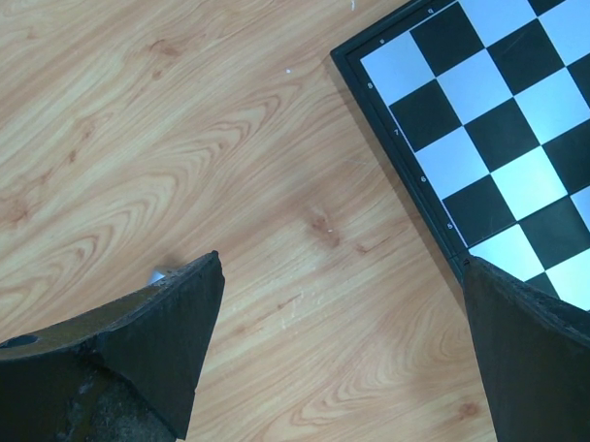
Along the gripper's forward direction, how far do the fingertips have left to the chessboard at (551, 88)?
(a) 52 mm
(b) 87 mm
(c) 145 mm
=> (c) 145 mm
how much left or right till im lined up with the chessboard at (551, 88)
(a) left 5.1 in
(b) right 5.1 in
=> (b) right 5.1 in
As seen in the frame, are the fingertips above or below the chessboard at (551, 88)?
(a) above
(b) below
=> (b) below
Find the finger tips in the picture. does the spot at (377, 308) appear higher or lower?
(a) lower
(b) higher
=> (a) lower
